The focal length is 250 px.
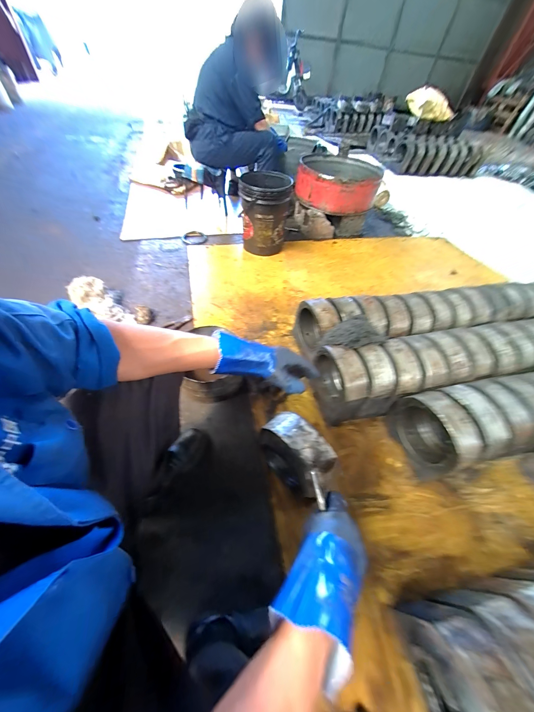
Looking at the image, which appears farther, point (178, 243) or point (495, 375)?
point (178, 243)

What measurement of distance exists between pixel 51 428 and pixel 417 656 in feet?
2.52

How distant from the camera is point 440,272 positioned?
1.72 m

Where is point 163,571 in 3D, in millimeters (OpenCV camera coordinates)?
(-260, 542, 626)

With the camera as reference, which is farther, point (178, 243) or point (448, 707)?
point (178, 243)

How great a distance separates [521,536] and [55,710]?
43.69 inches

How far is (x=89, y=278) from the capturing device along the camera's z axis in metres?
1.20

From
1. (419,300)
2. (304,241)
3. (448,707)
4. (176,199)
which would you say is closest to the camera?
(448,707)

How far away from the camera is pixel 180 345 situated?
1.371ft

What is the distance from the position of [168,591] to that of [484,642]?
0.65 m

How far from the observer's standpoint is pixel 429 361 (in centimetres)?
84.5

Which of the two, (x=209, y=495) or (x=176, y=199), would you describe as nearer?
(x=209, y=495)

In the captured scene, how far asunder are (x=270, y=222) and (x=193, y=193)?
3.881ft

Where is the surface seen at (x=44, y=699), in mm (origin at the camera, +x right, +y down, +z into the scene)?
(-171, 265, 191)

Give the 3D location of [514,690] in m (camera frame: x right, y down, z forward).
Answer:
(0.392, 0.529, 0.393)

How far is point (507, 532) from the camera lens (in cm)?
74.9

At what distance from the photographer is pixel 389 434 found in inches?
35.55

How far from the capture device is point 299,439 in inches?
24.07

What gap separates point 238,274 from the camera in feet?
4.95

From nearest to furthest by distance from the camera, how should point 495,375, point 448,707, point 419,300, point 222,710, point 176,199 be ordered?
1. point 222,710
2. point 448,707
3. point 495,375
4. point 419,300
5. point 176,199

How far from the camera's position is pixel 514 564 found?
0.70 m

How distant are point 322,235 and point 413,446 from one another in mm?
1585

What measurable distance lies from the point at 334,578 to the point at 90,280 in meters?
1.45
